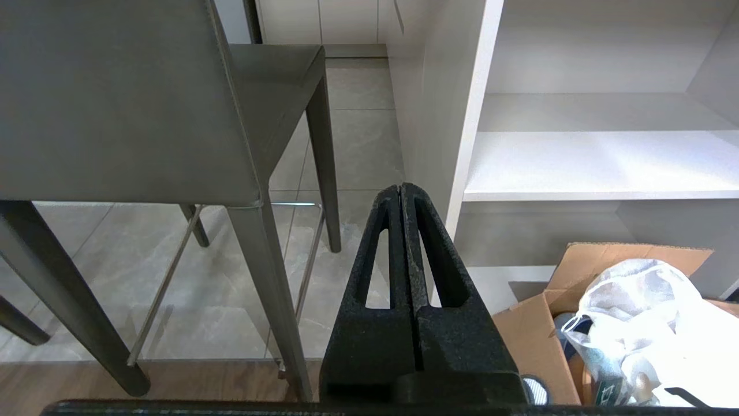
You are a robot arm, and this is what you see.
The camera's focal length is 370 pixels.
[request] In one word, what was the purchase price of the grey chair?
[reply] Unknown
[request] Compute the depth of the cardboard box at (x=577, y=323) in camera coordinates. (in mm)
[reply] 595mm.
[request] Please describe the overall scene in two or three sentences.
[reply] The photo shows an indoor area with a tall grey chair on the left, standing over light tiled flooring with a strip of wood-look flooring in the foreground. On the right is a white shelving unit, with an open cardboard box holding a white bag and other items at its base. The black fingers of a gripper extend into the centre of the view.
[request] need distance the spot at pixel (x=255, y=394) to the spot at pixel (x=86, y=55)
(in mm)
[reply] 688mm.
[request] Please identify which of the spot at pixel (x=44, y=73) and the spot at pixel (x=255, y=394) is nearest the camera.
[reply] The spot at pixel (x=44, y=73).
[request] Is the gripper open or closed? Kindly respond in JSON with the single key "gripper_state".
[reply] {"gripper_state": "closed"}
